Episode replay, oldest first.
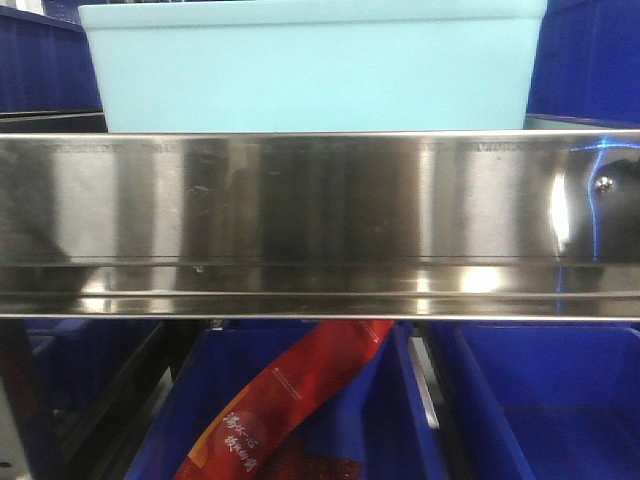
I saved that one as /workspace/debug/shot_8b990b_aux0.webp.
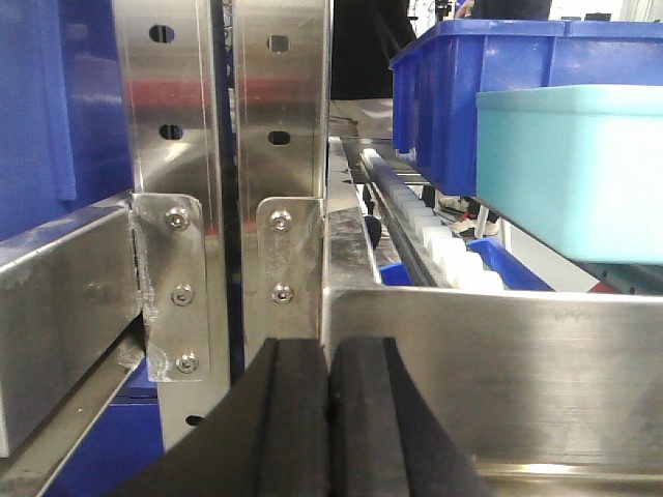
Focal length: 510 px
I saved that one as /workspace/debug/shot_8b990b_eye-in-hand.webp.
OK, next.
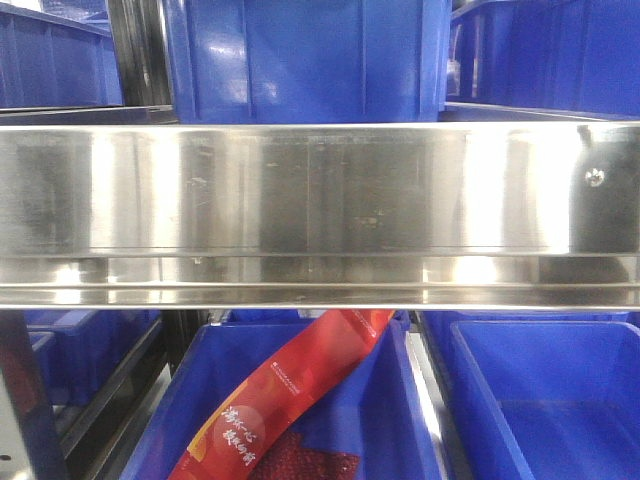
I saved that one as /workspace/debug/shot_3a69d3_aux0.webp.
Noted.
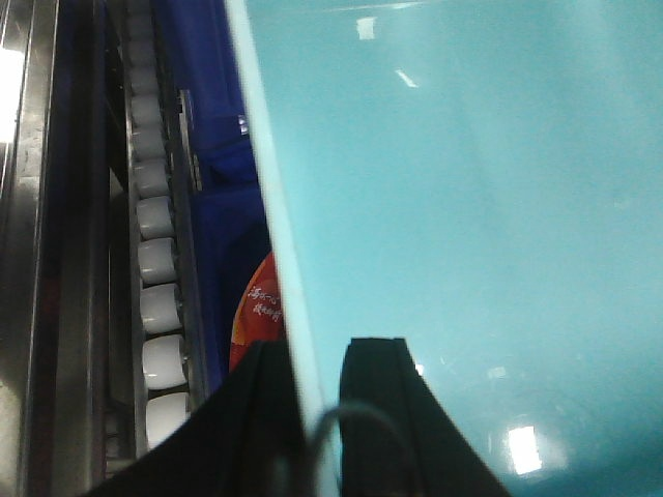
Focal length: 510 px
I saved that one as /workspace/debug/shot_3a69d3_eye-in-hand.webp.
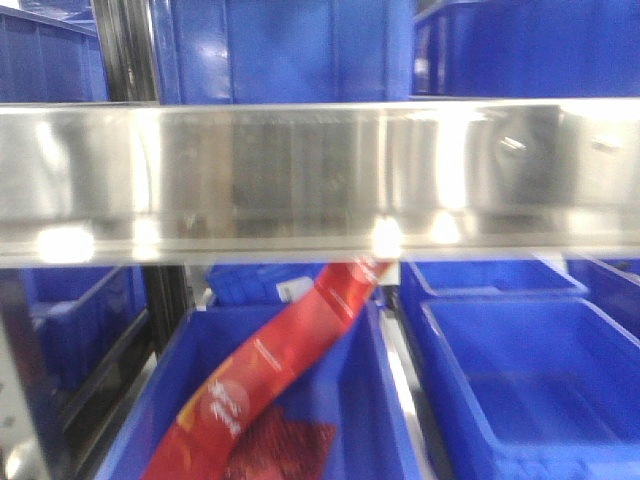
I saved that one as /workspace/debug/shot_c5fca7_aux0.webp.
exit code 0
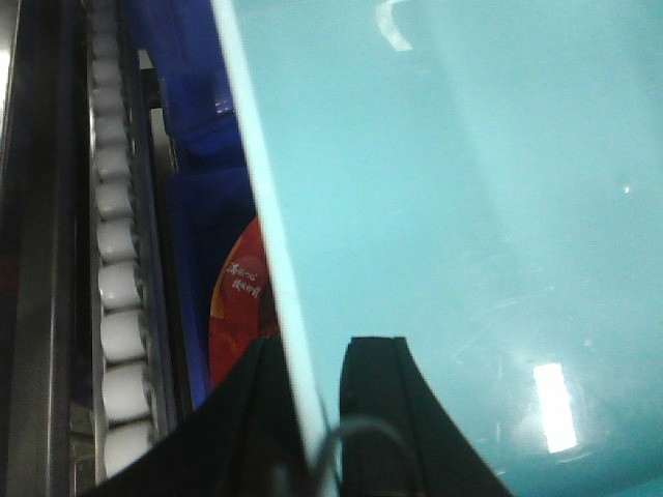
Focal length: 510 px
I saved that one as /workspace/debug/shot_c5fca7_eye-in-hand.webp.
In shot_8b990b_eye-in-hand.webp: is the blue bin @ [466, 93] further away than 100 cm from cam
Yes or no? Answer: no
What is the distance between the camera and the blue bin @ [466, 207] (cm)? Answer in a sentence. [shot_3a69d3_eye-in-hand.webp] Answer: From where the picture was taken, the blue bin @ [466, 207] is about 21.6 cm away.
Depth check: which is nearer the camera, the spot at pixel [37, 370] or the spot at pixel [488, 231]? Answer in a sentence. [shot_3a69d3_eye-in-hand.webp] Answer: Depth-wise, of the spot at pixel [37, 370] and the spot at pixel [488, 231], the nearer is the spot at pixel [488, 231].
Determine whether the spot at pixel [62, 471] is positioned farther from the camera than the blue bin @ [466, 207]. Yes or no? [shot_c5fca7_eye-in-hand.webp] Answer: yes
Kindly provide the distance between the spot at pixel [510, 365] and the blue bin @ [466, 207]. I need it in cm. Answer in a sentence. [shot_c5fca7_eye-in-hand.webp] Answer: The distance separating the spot at pixel [510, 365] and the blue bin @ [466, 207] is roughly 6.4 cm.
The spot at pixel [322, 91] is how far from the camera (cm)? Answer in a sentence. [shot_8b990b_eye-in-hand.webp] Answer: In camera coordinates, the spot at pixel [322, 91] has a depth of 27.9 cm.
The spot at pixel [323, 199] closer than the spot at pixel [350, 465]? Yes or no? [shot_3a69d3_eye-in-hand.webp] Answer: no
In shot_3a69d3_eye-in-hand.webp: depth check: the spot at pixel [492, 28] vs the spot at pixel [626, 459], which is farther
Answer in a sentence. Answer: Comparing how far the spot at pixel [492, 28] and the spot at pixel [626, 459] are from the camera, the farther is the spot at pixel [492, 28].
